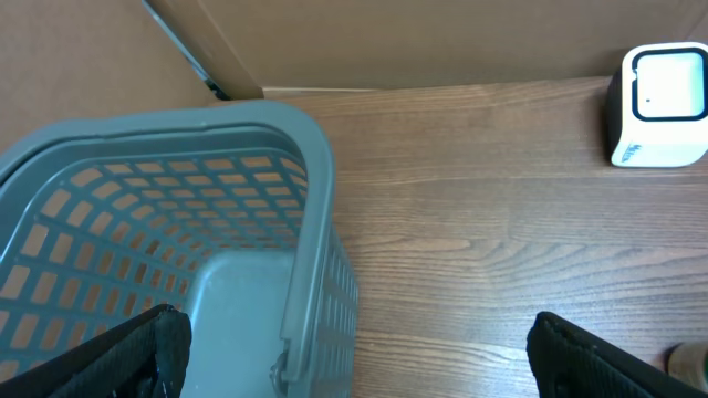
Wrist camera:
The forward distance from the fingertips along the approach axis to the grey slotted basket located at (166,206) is 27.2 centimeters.
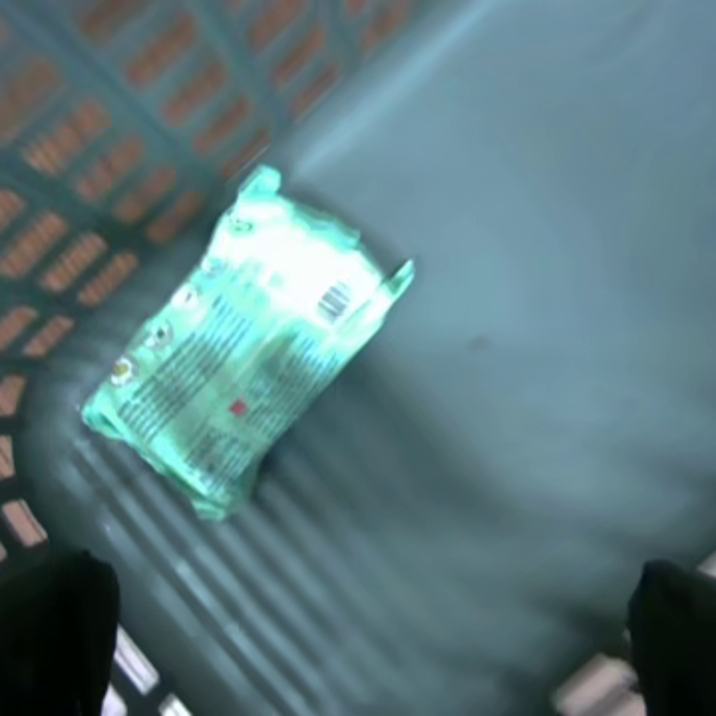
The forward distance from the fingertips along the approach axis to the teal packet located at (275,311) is 16.1 centimeters.
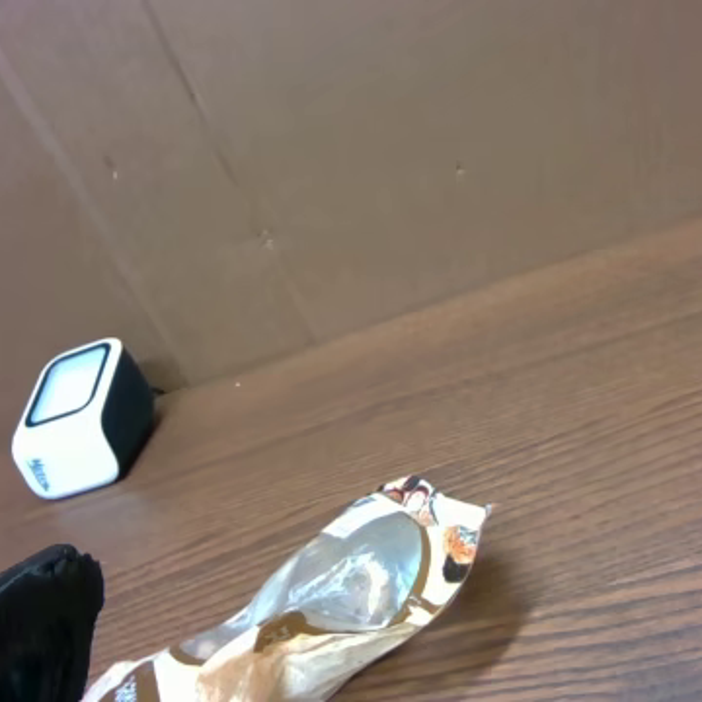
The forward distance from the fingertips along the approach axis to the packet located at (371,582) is 13.3 centimeters.
